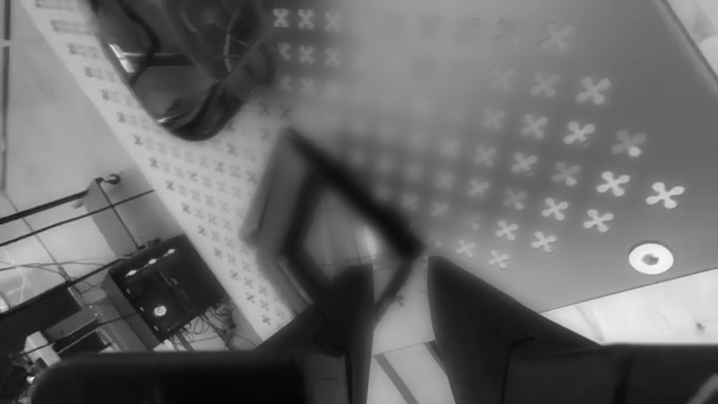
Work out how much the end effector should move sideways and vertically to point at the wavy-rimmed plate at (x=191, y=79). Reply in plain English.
Jog 67 millimeters to the left and 54 millimeters up.
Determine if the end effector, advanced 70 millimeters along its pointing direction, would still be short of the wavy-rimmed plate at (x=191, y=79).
no
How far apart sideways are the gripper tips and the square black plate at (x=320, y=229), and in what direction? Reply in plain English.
Around 27 millimeters to the left.
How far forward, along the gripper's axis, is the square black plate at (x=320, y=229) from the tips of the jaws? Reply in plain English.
Estimated 39 millimeters.
